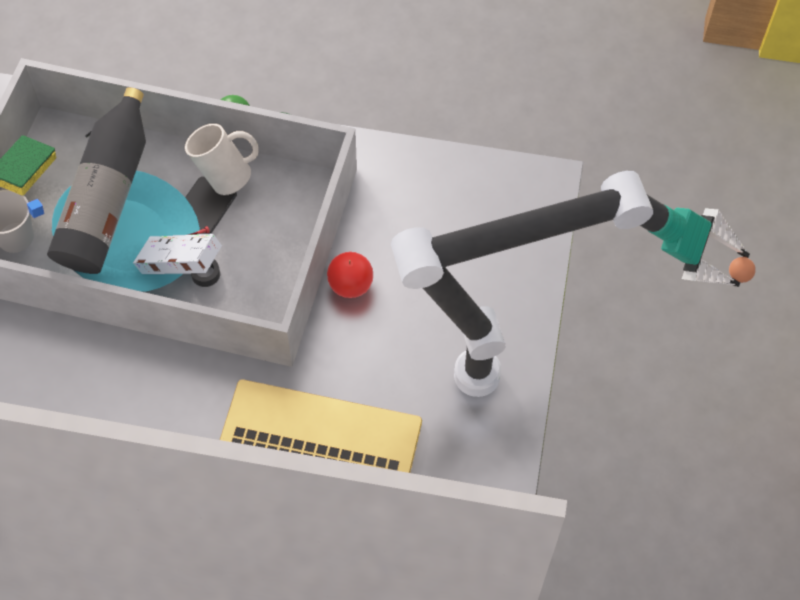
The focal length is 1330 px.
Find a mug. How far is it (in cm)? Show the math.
Location: (221, 157)
Edges: (205, 125), (247, 181)
Size in pixels = sqrt((247 - 205)^2 + (181 - 125)^2) = 70 px
Actual size ≈ 11.8 cm
Distance = focal length * actual size / size in pixels = 1330 * 11.8 / 70 = 224.2 cm
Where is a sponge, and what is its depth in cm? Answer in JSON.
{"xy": [25, 164], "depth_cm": 221.2}
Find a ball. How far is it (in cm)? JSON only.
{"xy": [742, 269], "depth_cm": 202.6}
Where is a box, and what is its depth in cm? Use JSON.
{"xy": [177, 254], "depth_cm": 213.3}
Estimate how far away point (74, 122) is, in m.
2.38
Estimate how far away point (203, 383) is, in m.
2.13
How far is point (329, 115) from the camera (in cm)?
341.3
